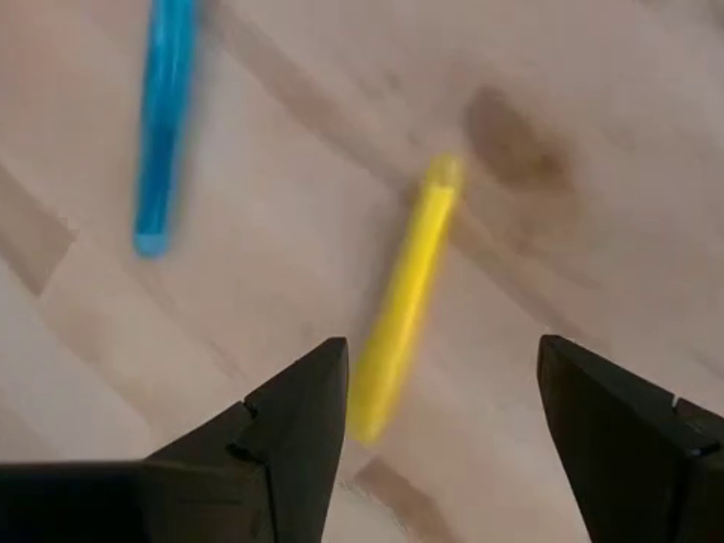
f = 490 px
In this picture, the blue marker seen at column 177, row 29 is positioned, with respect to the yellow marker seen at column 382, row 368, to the left.
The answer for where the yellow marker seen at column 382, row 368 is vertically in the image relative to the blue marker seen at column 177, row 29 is down.
